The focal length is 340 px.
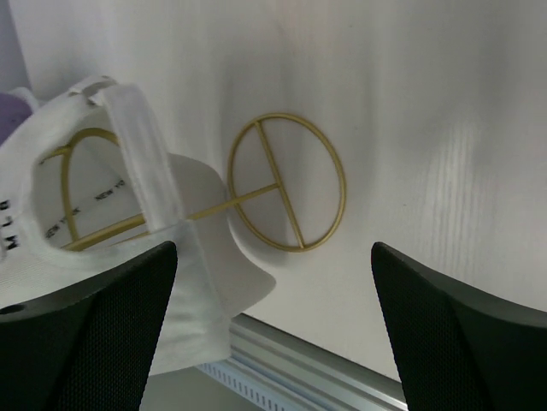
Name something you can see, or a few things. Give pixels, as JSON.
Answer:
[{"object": "thin gold wire stand", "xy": [287, 180]}]

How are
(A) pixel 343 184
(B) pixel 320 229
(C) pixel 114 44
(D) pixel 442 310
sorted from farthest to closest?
(C) pixel 114 44 > (B) pixel 320 229 > (A) pixel 343 184 > (D) pixel 442 310

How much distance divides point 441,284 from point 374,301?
23.8 centimetres

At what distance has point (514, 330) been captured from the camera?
6.0 cm

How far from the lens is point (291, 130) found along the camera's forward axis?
12.45 inches

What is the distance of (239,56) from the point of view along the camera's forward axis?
1.071 ft

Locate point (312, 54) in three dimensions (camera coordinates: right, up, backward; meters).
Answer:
(0.030, 0.130, -0.282)

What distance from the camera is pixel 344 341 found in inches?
13.98

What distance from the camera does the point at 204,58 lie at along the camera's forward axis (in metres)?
0.354

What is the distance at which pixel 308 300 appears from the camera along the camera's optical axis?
36.8 cm

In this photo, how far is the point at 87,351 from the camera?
0.080 m

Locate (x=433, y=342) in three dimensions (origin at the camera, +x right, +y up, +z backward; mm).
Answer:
(43, -37, -91)

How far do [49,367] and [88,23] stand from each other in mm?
533

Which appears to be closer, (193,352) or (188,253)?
(188,253)

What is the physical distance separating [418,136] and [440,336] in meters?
0.197

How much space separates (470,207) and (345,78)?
13.9 cm

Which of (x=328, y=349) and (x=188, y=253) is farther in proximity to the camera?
(x=328, y=349)

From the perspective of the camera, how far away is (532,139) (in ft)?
0.697
